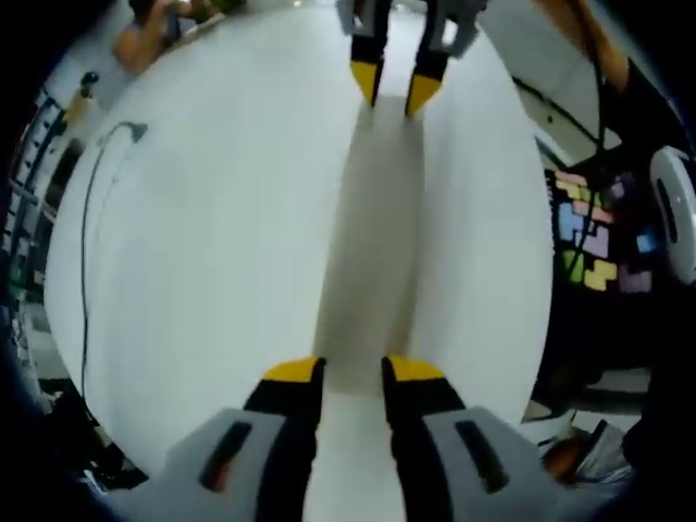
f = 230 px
the spot at pixel (480, 165) camera distance	181 millimetres.
the spot at pixel (507, 419) distance from lens	129 millimetres.
direct distance the spot at pixel (374, 223)–the spot at pixel (422, 189)	42 millimetres.
foreground pick, the spot at pixel (374, 223) vs the spot at pixel (369, 102)	The spot at pixel (374, 223).
